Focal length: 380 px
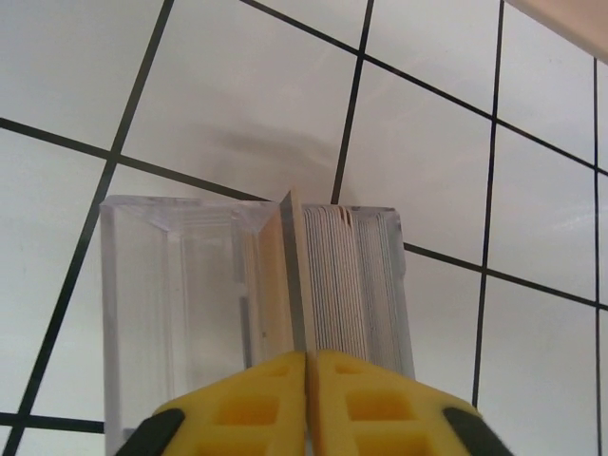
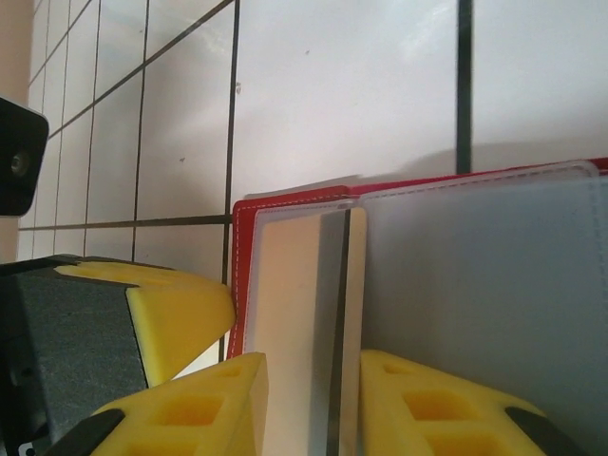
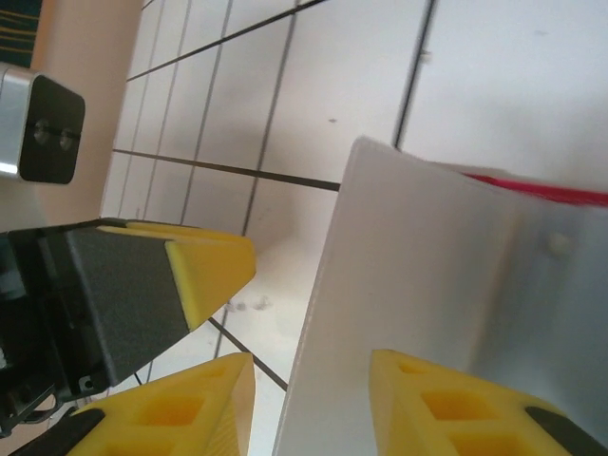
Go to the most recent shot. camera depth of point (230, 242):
158 millimeters
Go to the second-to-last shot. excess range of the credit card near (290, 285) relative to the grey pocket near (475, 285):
37 millimeters
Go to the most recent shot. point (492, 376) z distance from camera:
106 millimeters
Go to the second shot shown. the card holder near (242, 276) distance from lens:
143 millimeters
